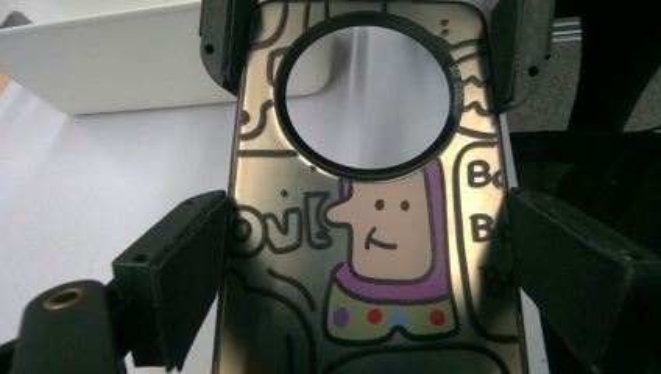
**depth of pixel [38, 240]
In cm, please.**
About 25.1 centimeters from the camera.

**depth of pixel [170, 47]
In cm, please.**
About 22.5 centimeters from the camera.

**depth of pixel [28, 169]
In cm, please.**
About 29.2 centimeters from the camera.

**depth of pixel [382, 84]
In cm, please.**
About 25.7 centimeters from the camera.

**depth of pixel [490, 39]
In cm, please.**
About 9.6 centimeters from the camera.

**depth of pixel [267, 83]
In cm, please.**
About 9.4 centimeters from the camera.

